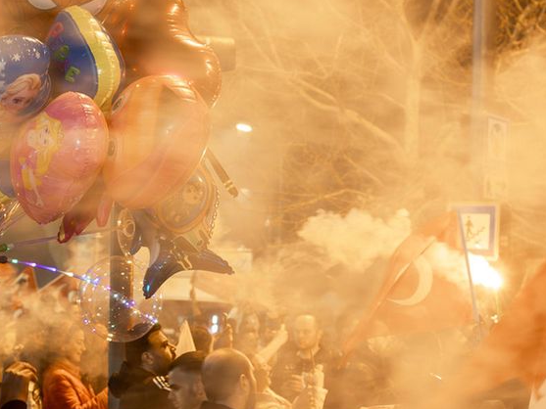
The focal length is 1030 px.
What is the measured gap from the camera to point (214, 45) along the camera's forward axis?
3.86 meters

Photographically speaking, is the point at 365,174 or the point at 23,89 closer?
the point at 23,89

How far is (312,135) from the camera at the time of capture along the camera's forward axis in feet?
48.0

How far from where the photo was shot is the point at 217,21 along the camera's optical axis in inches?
469

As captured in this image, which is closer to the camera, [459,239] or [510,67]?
[459,239]

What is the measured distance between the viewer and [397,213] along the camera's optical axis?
43.4 ft

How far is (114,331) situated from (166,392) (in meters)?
1.32

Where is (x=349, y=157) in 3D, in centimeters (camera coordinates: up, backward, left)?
(63, -1425, -100)

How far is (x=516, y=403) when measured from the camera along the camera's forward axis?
3.21m

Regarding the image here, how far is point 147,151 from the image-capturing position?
9.85 feet

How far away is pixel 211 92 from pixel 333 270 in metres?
11.3

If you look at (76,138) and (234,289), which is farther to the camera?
(234,289)

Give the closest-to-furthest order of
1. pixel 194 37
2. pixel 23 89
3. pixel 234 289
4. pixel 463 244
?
pixel 23 89
pixel 194 37
pixel 463 244
pixel 234 289

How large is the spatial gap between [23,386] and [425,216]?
29.3 feet

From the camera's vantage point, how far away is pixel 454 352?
6.38 meters

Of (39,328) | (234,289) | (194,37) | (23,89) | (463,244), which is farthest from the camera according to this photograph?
(234,289)

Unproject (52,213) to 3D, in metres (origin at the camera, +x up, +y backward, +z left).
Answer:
(-0.03, -3.04, 0.66)

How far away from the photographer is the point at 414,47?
514 inches

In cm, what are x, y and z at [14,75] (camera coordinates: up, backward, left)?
(36, -286, 72)

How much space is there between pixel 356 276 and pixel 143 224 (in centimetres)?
1019

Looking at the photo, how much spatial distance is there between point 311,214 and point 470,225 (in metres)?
8.97

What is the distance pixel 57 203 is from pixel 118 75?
433 mm

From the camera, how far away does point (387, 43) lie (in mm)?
13237
